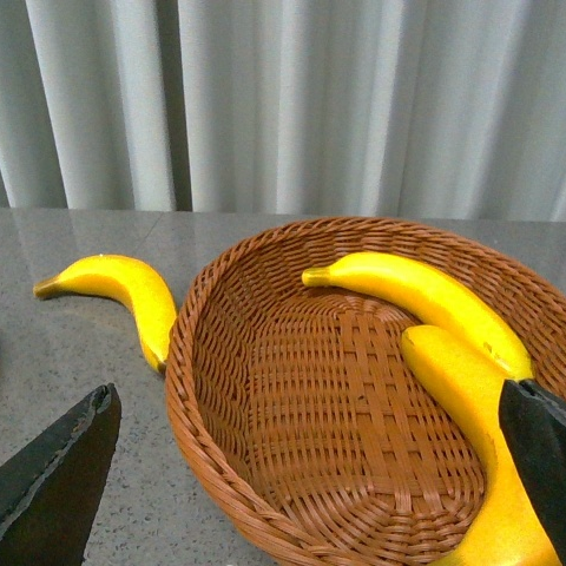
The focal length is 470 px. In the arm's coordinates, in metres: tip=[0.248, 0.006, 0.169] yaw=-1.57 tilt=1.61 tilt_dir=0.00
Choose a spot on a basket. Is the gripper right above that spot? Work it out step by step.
Basket: at (305, 425)
Going straight down, the gripper lands: below the picture
Error right in the picture ≈ 0.018 m
Error up in the picture ≈ 0.136 m
Picture right, in the arm's axes = (cos(yaw), sin(yaw)) = (cos(-1.57), sin(-1.57)) = (0.001, -1.000)
Picture up, in the arm's axes = (-sin(yaw), cos(yaw)) = (1.000, 0.001)
Move = error right × picture right + error up × picture up = 0.018 × (0.001, -1.000) + 0.136 × (1.000, 0.001) = (0.136, -0.018) m
Target = tip + move = (0.248, 0.006) + (0.136, -0.018) = (0.384, -0.012) m
Distance to move = √(0.136² + (-0.018)²) = 0.137 m
Lined up (within 0.02 m)? 0.137 ≥ 0.02, so no
